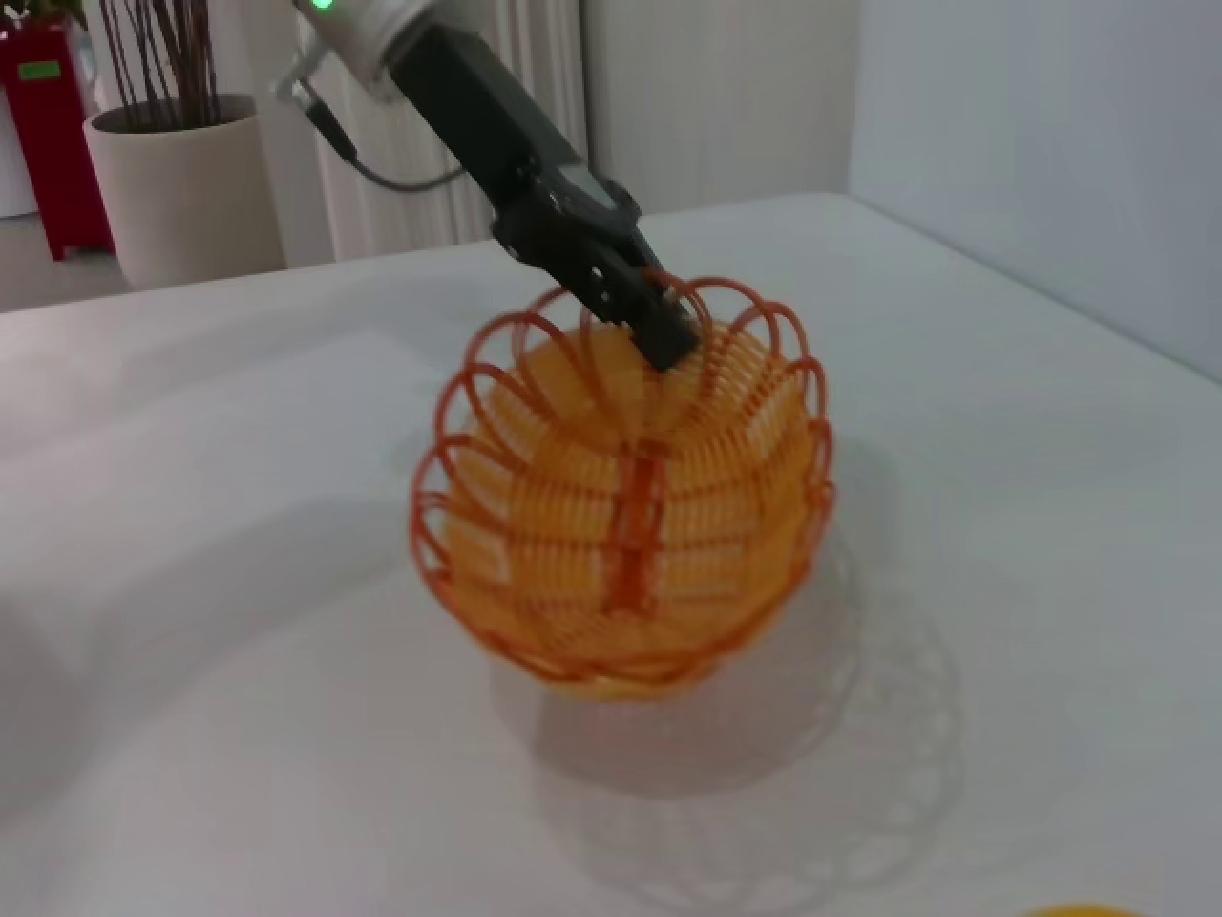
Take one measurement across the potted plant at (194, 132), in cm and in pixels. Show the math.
Physical size ≈ 27.7 cm
Endpoints: (89, 153), (256, 121)
Size in the image = √((256 - 89)² + (153 - 121)²) = 170 px
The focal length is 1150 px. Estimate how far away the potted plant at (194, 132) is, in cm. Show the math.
Distance from the camera = focal length · physical size / size in the image = 1150 · 27.7 / 170 = 187.4 cm
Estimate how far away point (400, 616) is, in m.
0.41
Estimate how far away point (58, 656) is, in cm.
39.7
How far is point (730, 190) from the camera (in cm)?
130.1
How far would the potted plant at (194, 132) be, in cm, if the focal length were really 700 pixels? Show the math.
Distance from the camera = focal length · physical size / size in the image = 700 · 27.7 / 170 = 114.1 cm
